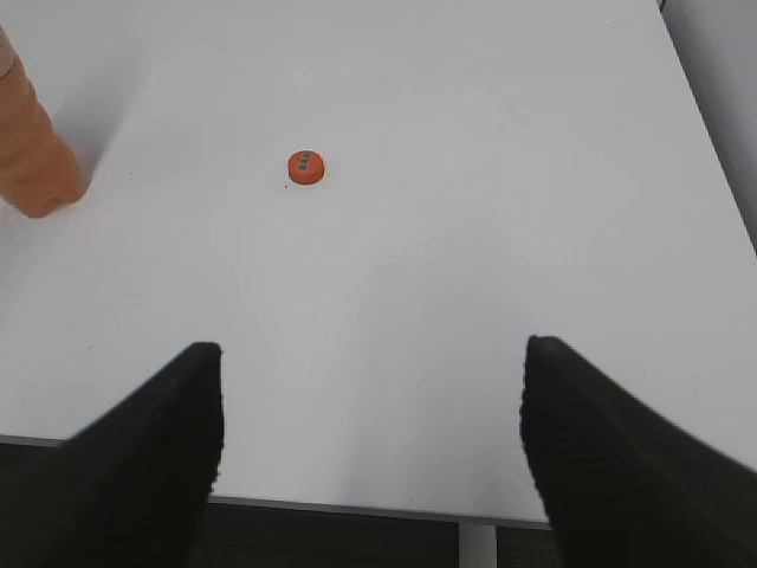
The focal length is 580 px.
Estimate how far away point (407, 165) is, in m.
0.497
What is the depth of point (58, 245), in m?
0.439
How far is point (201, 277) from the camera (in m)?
0.424
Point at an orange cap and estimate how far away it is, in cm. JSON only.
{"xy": [305, 165], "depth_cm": 47.3}
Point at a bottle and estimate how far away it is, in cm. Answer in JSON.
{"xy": [38, 165], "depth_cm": 42.1}
